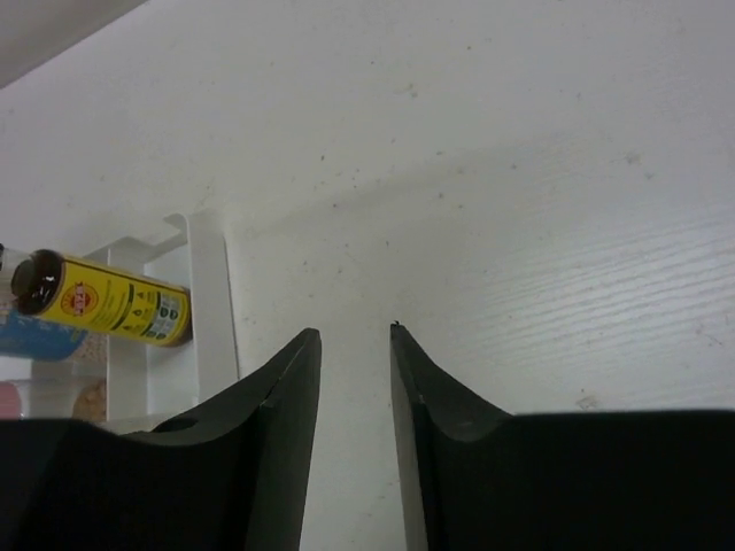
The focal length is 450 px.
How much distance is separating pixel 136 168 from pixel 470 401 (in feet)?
1.339

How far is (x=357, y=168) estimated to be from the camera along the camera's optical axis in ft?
1.006

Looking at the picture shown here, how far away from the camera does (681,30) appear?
247 mm

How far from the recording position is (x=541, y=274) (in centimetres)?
24.2

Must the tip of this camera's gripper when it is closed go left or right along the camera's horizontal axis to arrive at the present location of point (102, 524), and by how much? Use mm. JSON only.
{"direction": "left", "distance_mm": 17}

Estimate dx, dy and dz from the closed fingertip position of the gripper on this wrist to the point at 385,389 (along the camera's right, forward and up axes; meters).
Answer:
(0.014, 0.109, -0.044)

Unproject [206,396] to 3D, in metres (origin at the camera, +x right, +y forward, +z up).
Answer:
(-0.101, 0.278, -0.072)

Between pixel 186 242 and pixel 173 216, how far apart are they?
3.9 centimetres

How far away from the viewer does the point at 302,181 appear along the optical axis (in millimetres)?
322

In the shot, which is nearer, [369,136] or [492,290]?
[492,290]

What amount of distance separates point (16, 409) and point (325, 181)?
0.230 meters

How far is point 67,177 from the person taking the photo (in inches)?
17.26

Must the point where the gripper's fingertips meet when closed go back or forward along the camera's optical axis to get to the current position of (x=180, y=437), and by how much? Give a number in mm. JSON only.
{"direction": "back", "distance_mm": 88}

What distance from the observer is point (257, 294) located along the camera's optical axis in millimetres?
311

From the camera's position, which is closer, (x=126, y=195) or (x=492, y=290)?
(x=492, y=290)

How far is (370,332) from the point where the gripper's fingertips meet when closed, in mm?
123

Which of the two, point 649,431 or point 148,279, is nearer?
point 649,431

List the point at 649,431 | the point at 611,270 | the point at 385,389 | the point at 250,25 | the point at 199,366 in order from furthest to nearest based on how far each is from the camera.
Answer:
the point at 250,25, the point at 199,366, the point at 385,389, the point at 611,270, the point at 649,431

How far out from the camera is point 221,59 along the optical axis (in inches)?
15.54

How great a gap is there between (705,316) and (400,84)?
0.228m

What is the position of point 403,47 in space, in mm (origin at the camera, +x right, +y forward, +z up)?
(24, 319, 165)

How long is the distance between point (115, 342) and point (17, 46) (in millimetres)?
450

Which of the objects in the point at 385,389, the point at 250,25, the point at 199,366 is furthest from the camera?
the point at 250,25

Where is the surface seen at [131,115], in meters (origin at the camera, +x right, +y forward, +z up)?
(-0.226, 0.424, 0.156)

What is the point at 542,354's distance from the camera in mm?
231

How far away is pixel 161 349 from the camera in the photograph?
1.080 feet

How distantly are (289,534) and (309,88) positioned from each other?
0.322 meters
